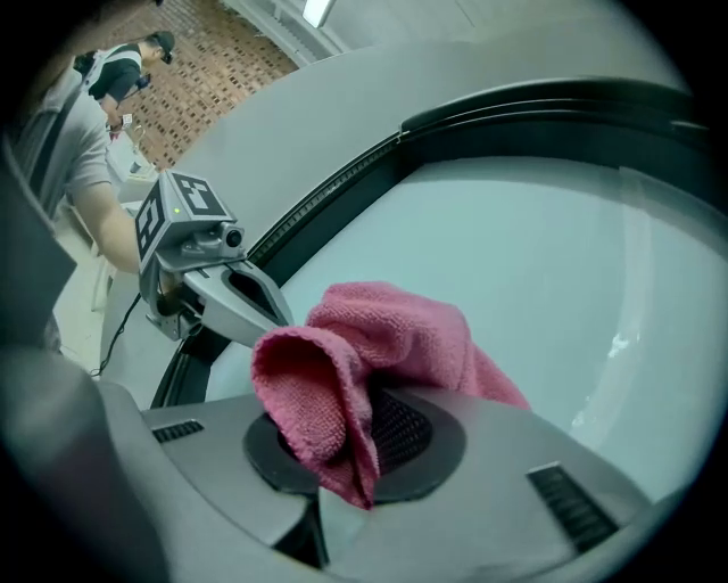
Seen from the camera, point (460,436) lies at a depth of 4.1 centimeters.
Seen from the camera, point (355,323) lies at a depth of 8.5 centimeters.
From where the picture was taken, point (269,207) is about 34.0 centimeters away.
Out of point (369,271) and point (406,196), the one further from the camera is point (406,196).
The image puts point (454,387) at a depth of 8.0 centimeters.
Point (369,315) has a depth from the camera of 8.2 centimeters.
